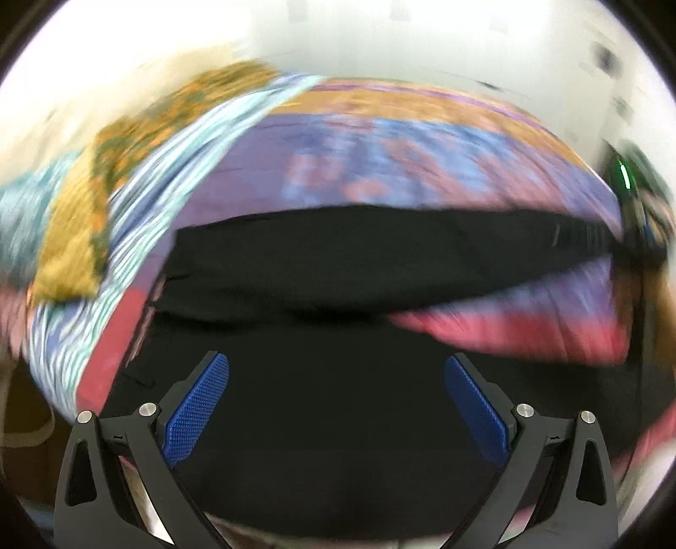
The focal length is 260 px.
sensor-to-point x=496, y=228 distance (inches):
14
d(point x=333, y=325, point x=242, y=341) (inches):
4
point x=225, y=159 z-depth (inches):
20
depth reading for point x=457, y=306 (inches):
11
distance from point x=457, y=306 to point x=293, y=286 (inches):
7
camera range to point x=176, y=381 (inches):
9
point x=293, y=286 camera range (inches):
11
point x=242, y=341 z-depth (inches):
10
